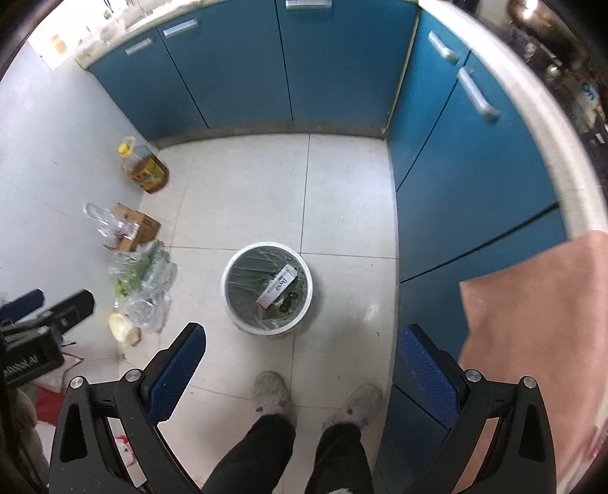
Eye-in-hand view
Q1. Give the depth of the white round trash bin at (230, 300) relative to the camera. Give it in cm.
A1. Close to 62.5 centimetres.

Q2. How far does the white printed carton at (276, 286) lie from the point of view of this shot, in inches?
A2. 29.2 inches from the camera.

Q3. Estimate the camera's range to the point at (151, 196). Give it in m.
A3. About 1.026 metres from the camera.

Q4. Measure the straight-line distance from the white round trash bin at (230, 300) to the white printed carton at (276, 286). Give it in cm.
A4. Just about 16.9 centimetres.

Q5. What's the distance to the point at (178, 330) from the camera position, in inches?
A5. Around 33.8 inches.

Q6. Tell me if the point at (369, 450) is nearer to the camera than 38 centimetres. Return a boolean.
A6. False

